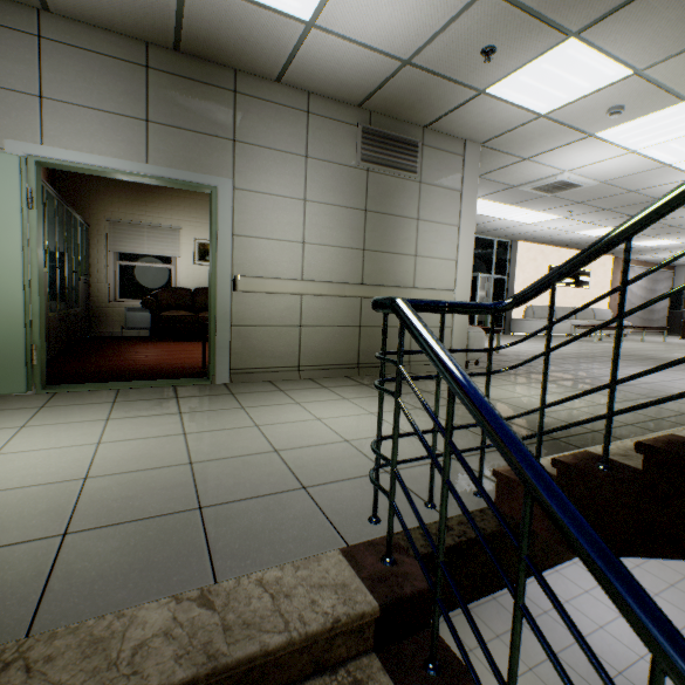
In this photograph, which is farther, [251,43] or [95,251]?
[95,251]

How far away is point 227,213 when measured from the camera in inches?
155

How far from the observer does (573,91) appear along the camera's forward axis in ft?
12.9

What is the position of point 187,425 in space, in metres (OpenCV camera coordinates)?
(-1.14, 0.61, 2.77)

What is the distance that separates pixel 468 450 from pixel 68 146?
409 centimetres

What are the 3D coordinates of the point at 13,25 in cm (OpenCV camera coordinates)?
(-273, -263, 304)

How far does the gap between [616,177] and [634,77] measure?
332 centimetres

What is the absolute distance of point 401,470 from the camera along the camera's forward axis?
219 cm

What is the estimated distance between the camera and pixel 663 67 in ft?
11.4

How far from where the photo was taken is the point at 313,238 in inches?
174

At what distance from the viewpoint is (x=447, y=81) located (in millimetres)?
3852

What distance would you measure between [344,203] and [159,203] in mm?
5428

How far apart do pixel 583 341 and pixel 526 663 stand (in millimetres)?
9944

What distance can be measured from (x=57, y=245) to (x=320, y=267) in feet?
11.8

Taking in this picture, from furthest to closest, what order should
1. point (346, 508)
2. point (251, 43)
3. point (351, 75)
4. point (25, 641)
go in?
point (351, 75) > point (251, 43) > point (346, 508) > point (25, 641)

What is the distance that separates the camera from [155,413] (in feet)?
9.83

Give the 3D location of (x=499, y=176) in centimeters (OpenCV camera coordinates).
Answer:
(279, -296, 661)

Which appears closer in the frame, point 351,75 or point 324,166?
point 351,75

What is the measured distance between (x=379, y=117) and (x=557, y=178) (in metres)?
3.76

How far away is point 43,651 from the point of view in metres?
1.01

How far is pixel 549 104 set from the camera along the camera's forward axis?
4218 millimetres

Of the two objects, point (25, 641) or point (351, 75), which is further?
point (351, 75)

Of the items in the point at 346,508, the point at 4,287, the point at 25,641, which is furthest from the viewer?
the point at 4,287
